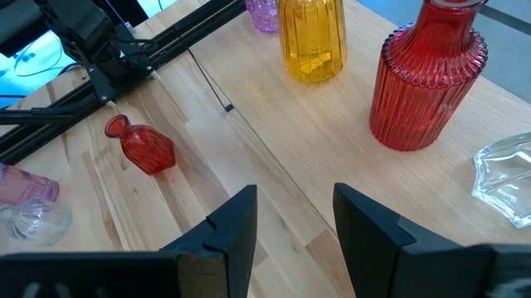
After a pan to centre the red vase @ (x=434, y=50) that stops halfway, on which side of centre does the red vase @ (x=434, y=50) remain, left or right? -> Right
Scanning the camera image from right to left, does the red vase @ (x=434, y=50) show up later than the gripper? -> No
